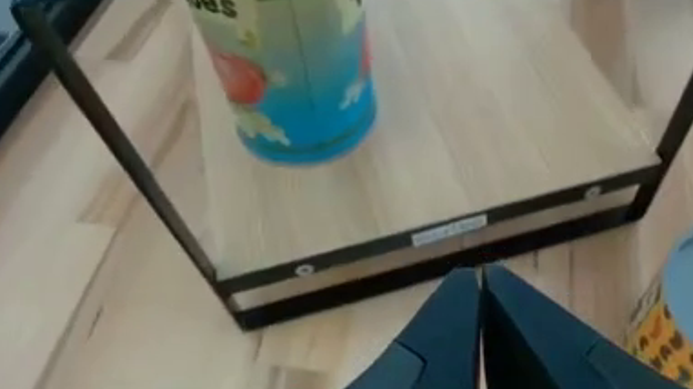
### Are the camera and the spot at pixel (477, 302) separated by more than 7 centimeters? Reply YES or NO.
YES

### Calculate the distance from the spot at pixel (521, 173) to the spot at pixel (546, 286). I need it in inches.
2.3 inches

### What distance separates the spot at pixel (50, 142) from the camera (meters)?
0.359 meters

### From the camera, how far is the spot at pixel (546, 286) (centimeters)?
27.0 centimeters

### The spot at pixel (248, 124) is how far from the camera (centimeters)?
25.8 centimeters

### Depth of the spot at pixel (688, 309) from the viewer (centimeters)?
20.0 centimeters

